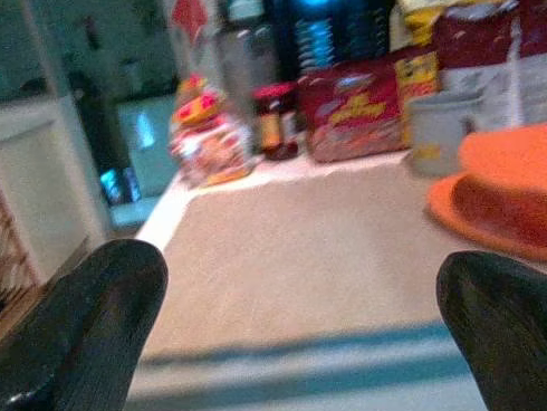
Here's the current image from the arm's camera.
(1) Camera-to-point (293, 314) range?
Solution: 31.1 cm
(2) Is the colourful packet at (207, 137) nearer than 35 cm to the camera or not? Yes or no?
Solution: no
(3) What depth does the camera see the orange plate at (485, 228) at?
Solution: 35.3 cm
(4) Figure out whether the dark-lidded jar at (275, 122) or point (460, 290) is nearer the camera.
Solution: point (460, 290)
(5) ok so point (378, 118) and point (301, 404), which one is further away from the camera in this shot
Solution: point (378, 118)
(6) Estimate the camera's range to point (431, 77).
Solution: 58.6 cm
